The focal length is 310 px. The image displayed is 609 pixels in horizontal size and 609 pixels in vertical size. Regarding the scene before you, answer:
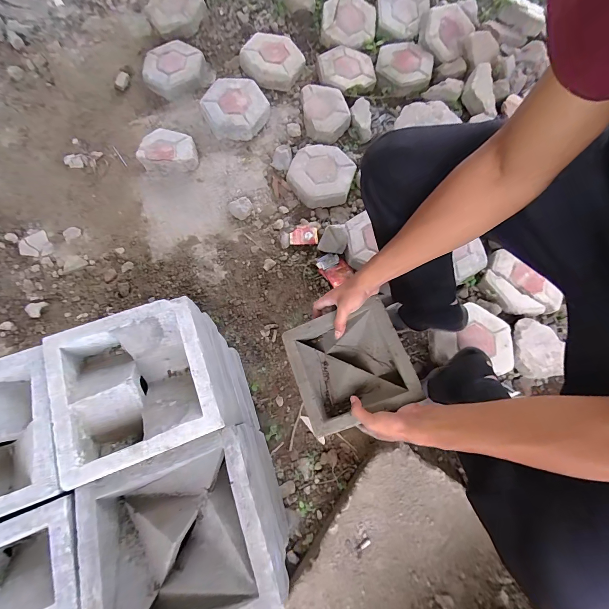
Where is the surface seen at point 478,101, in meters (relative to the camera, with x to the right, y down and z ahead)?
(0.600, -0.701, 1.062)

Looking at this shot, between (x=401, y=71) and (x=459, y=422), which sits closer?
(x=459, y=422)

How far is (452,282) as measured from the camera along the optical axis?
2.203 ft

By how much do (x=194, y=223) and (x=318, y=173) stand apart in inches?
16.15

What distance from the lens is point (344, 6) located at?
3.821 ft

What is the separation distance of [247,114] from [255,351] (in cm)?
74.1

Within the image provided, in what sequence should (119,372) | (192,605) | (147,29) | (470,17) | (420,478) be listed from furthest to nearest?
(470,17) > (147,29) > (420,478) > (119,372) > (192,605)

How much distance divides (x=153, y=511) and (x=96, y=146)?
43.68 inches

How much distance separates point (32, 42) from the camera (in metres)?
1.062

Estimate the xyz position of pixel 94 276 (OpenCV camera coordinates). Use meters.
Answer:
(-0.607, -0.081, 0.890)

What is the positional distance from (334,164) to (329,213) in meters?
0.149

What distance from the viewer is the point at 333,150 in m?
0.971

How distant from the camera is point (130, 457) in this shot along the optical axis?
1.246 feet

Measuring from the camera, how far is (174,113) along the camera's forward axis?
1.046m

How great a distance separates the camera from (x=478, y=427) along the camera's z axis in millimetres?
396

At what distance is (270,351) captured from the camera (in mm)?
831

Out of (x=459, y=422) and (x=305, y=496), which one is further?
(x=305, y=496)

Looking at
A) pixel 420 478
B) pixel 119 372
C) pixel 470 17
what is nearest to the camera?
pixel 119 372

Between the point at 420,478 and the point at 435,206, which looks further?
the point at 420,478

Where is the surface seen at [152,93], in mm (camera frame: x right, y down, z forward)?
(-523, -726, 1060)

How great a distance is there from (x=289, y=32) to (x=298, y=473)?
1487 millimetres

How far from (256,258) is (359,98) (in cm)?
71.0

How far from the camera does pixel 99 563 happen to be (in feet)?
1.130
